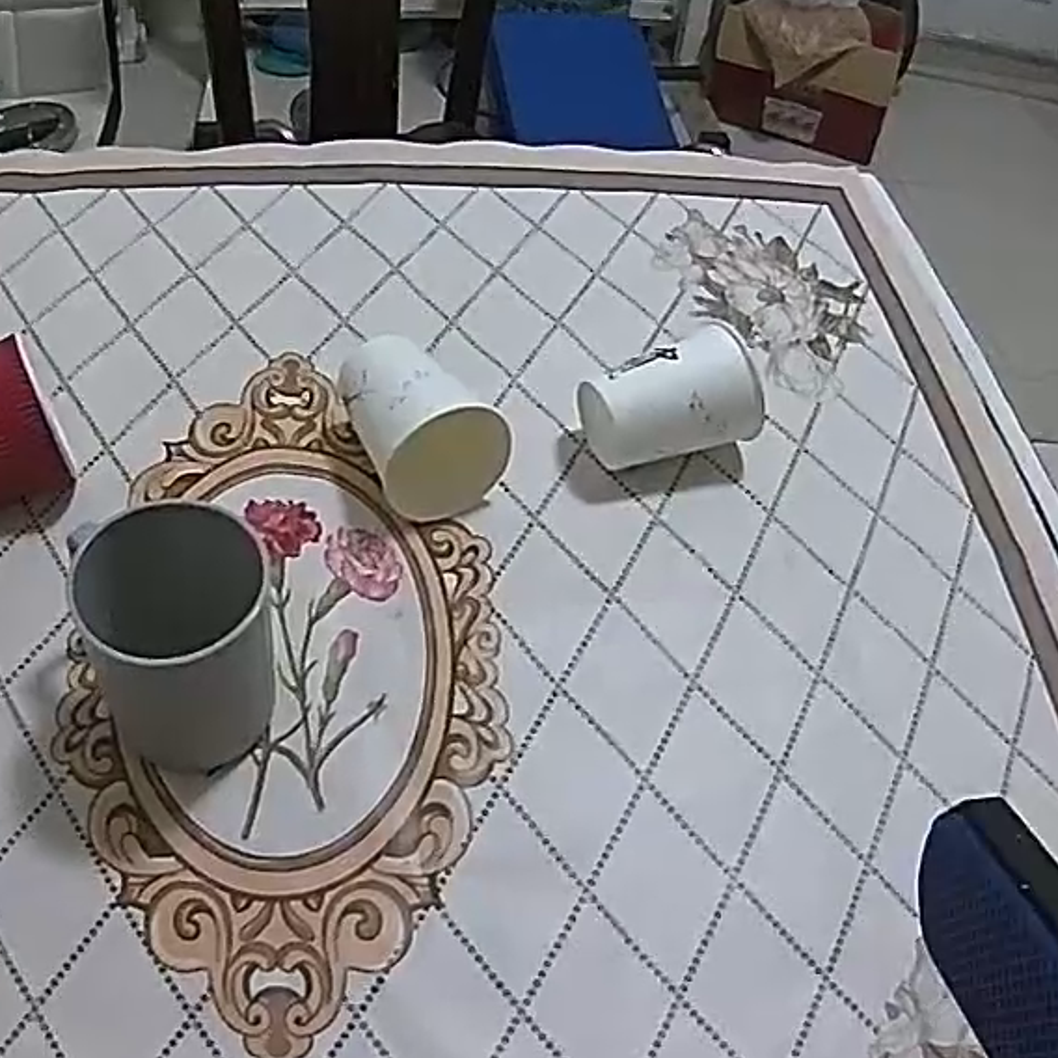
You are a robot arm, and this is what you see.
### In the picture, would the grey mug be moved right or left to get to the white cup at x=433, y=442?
right

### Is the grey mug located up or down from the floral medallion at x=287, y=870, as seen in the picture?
up

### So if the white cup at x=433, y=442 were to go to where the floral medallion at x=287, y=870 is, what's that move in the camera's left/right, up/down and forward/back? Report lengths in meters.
left 0.06; down 0.19; back 0.10

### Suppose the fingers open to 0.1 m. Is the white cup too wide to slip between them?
no

